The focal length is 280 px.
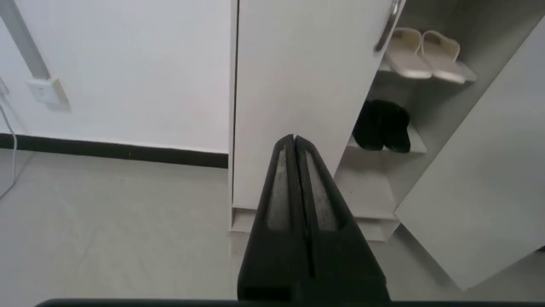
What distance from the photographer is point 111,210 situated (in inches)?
24.56

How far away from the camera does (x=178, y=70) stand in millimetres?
555

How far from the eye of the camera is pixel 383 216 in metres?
0.579

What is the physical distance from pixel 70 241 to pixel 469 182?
2.424 ft

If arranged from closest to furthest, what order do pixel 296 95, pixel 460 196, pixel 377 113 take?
pixel 296 95 < pixel 460 196 < pixel 377 113

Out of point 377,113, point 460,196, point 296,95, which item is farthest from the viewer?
point 377,113

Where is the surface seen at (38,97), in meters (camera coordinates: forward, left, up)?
(0.588, 0.492, 0.124)

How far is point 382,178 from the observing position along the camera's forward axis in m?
0.649

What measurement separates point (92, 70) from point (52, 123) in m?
0.204

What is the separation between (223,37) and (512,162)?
1.595 ft

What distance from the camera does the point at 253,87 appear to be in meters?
0.352

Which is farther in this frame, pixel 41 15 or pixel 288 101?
pixel 41 15

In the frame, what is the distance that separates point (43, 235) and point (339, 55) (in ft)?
2.173

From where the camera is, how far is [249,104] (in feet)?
1.212

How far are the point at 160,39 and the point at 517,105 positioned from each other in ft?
1.838

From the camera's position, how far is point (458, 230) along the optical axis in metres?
0.457

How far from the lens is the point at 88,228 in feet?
1.933

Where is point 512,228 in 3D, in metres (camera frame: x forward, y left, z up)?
(0.384, -0.333, -0.100)

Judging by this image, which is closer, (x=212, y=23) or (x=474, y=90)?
(x=474, y=90)

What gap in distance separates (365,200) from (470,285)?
0.737 feet

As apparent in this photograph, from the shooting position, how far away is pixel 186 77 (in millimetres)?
565

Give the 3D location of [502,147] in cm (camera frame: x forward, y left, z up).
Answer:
(37.4, -31.1, 1.1)

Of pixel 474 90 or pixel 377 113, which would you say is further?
pixel 377 113
